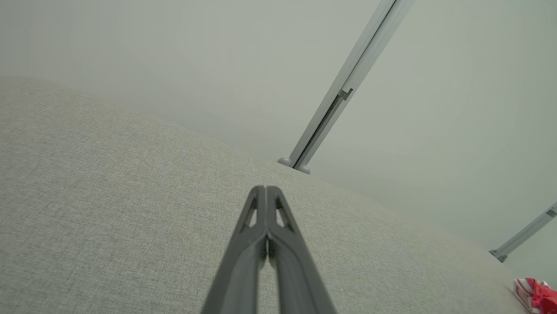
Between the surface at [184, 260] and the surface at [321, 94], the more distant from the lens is the surface at [321, 94].
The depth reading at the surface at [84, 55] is 613 mm.
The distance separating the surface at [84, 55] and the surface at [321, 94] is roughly 608 mm.
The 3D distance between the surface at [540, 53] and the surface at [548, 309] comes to 672 mm.
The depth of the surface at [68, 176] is 211 mm.
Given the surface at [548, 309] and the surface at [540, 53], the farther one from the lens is the surface at [540, 53].
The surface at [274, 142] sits 764 mm from the camera.
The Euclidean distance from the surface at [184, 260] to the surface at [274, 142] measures 589 mm.
